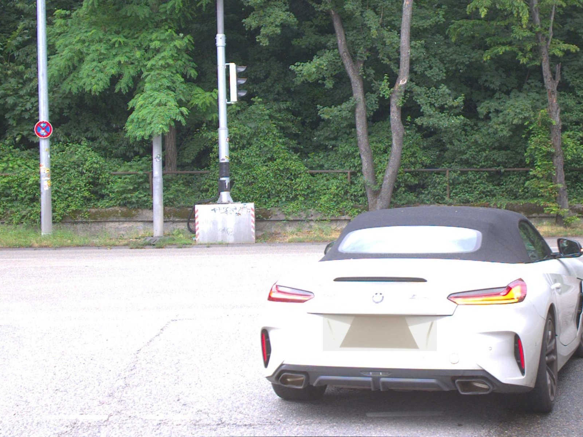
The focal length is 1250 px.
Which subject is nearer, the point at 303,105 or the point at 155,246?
the point at 155,246

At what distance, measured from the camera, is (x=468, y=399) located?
7.21 metres

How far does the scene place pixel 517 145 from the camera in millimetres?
32061

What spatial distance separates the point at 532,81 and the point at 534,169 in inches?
129

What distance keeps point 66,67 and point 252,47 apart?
6553mm

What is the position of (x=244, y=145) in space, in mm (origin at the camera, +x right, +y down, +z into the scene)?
(-1194, -1827, 31637)

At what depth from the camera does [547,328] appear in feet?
24.6

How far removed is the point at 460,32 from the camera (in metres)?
31.6

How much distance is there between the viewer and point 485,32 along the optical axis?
31.3 m

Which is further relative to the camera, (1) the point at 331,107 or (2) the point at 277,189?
(1) the point at 331,107

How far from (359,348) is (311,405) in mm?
872

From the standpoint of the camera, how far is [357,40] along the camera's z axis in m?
31.5

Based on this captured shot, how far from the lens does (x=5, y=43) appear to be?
3280cm

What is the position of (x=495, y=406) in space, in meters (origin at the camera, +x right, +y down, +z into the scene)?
(1.18, 1.08, 7.22)

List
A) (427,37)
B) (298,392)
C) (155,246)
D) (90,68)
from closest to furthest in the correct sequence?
(298,392) → (155,246) → (90,68) → (427,37)

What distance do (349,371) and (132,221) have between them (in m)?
24.4

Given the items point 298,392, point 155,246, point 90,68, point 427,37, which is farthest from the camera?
point 427,37

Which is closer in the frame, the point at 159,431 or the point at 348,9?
the point at 159,431

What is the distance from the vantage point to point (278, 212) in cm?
3144

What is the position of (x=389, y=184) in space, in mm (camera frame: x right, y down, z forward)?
(2431, -830, 31025)

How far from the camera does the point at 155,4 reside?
3129 cm

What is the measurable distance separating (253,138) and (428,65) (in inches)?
189

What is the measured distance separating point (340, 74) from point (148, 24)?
5161 mm
